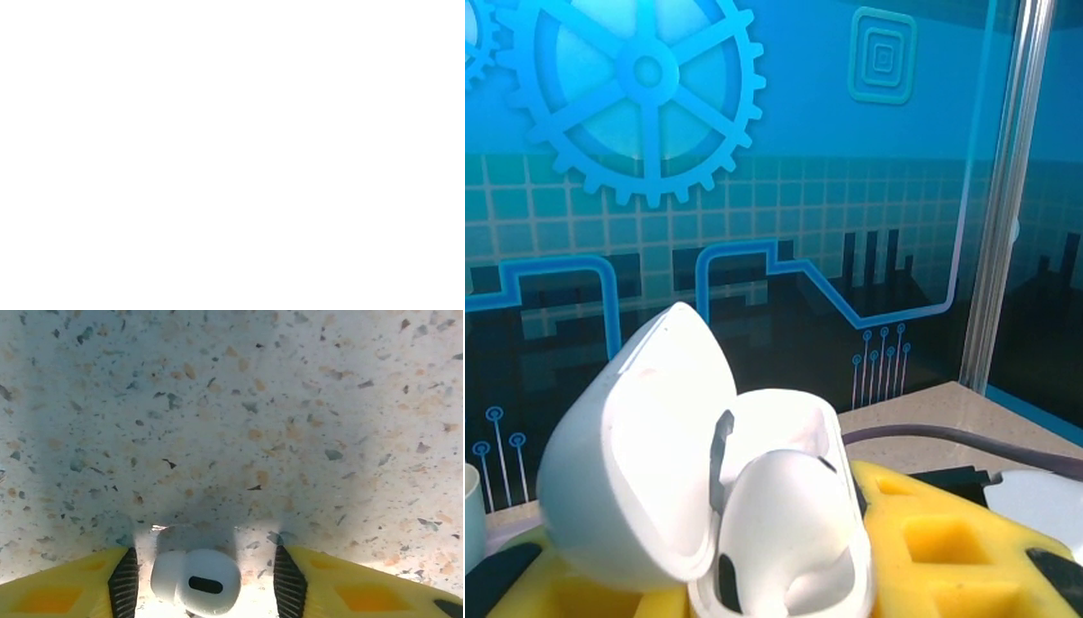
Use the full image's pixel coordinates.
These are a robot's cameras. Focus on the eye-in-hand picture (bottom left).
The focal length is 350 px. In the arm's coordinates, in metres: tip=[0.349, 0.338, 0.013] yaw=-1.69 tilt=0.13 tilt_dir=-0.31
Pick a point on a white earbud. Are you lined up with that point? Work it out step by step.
White earbud: pixel (196, 581)
Where the gripper would land: (206, 564)
Offset right in the picture ≈ -0.003 m
Offset up in the picture ≈ 0.003 m
Picture right, in the arm's axes = (cos(yaw), sin(yaw)) = (cos(-1.69), sin(-1.69)) = (-0.119, -0.993)
Picture up, in the arm's axes = (-sin(yaw), cos(yaw)) = (0.993, -0.119)
Move = offset right × picture right + offset up × picture up = -0.003 × (-0.119, -0.993) + 0.003 × (0.993, -0.119) = (0.003, 0.003) m
Goal = tip + move = (0.349, 0.338) + (0.003, 0.003) = (0.352, 0.341) m
Length of the move = √(0.003² + 0.003²) = 0.004 m
Lined up (within 0.02 m)? 0.004 < 0.02, so yes
